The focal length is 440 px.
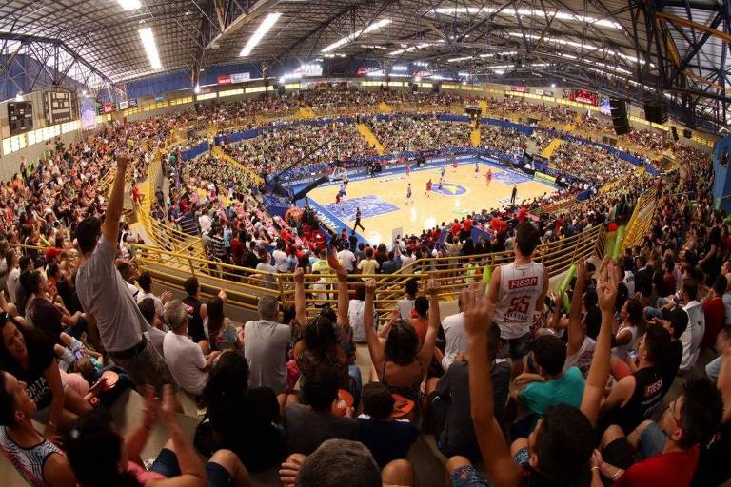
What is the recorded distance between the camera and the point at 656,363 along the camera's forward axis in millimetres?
3410

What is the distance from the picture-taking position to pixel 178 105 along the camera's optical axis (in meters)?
43.2

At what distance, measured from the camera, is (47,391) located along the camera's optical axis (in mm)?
3381

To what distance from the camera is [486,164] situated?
148 ft

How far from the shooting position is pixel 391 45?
4225cm

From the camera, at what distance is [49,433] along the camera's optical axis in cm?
325

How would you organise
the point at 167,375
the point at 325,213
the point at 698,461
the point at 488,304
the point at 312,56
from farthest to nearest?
1. the point at 312,56
2. the point at 325,213
3. the point at 167,375
4. the point at 698,461
5. the point at 488,304

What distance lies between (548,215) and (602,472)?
21.3 m

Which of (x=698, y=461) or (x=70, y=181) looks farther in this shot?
(x=70, y=181)

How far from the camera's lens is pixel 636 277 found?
7.97 m

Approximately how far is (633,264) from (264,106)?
143ft

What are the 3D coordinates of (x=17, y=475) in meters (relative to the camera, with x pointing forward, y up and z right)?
(3.56, -1.87, -2.80)

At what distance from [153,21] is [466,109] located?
36.4 meters

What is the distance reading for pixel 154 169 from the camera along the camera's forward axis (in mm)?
25422

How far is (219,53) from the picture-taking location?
3769 centimetres

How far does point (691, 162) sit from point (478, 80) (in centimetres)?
3048

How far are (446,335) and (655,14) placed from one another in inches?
533

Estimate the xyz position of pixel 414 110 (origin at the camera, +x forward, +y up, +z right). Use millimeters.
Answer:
(53562, 16082, 5937)

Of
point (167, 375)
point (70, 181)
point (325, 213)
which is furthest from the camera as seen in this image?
point (325, 213)

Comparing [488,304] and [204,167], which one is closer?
[488,304]

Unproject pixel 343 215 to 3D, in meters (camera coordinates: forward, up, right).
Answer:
(28.89, 1.83, -1.46)

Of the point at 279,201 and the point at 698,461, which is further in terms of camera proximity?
the point at 279,201

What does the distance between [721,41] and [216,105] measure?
41.6 metres
